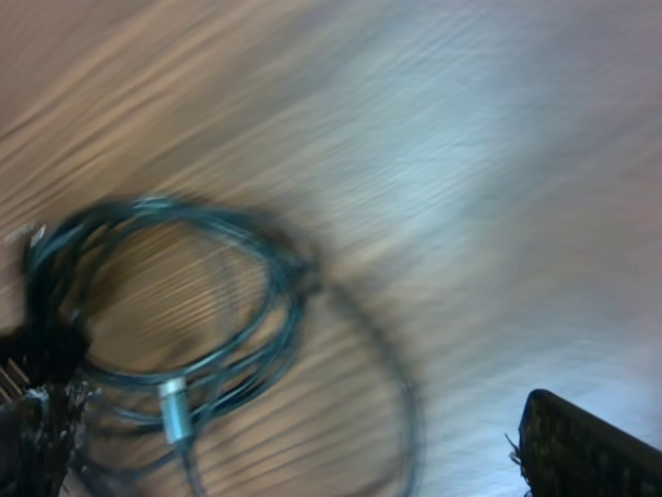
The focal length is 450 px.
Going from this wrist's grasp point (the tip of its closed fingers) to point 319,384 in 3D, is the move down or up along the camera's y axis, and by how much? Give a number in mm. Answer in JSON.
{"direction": "down", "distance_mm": 31}

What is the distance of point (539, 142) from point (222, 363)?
0.584ft

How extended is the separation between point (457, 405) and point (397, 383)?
2.7 centimetres

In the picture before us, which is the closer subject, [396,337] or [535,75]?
[535,75]

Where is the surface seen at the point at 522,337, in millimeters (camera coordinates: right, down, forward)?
(78, 36, 187)

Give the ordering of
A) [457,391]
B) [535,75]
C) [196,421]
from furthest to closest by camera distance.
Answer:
[196,421], [457,391], [535,75]

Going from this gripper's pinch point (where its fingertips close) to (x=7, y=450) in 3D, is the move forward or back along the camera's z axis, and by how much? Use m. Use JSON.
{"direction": "back", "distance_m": 0.027}

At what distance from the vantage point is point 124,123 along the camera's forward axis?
233 millimetres

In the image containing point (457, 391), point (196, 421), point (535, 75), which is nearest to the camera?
point (535, 75)

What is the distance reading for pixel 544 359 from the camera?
18.6cm

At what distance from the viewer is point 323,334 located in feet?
0.70

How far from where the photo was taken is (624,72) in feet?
0.55

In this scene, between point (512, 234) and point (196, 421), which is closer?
point (512, 234)

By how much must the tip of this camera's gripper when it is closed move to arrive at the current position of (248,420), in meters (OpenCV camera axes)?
(-0.037, 0.054, 0.134)

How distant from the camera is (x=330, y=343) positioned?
0.21m

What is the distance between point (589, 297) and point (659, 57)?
0.09m

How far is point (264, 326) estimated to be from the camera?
221mm

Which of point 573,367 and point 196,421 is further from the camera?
point 196,421

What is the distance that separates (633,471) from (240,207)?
0.18 metres

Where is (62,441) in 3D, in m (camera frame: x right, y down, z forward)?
(-0.052, 0.037, 0.083)

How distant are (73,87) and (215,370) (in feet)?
0.58

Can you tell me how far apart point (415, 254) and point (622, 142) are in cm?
8.7

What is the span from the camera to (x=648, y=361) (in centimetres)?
17.5

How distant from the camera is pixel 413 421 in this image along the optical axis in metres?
0.20

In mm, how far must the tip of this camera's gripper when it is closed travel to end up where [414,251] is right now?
115

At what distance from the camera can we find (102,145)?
23.8 cm

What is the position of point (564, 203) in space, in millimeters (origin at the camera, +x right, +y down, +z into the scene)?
(90, -17, 178)
